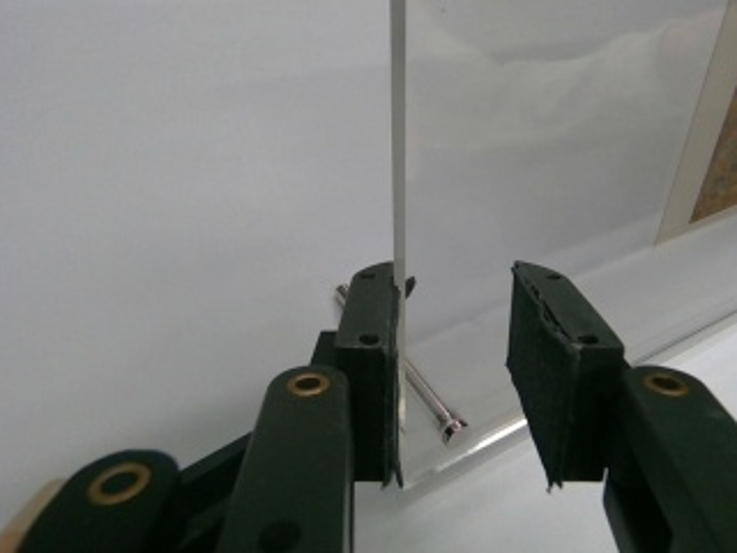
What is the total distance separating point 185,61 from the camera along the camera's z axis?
0.241 metres

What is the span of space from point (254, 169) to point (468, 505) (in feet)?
0.478

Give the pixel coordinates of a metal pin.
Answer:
(429, 399)

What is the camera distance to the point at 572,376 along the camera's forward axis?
7.4cm

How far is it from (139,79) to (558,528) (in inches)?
9.43

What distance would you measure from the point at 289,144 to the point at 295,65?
6.0 cm

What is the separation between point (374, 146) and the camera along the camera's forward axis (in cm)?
22.1

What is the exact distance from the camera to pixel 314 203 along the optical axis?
0.645ft

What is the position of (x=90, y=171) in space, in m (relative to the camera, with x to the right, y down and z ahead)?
(-0.103, -0.039, 0.193)

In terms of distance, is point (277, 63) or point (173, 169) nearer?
point (173, 169)

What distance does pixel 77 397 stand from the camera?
0.469 feet

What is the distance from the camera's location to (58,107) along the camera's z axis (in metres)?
0.211

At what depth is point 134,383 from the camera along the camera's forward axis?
0.147 meters

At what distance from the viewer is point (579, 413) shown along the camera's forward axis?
0.075m

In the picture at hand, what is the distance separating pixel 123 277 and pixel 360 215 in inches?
3.35

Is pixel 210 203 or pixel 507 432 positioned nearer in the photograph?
pixel 507 432

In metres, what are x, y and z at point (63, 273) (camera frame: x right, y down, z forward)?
(-0.097, -0.001, 0.166)
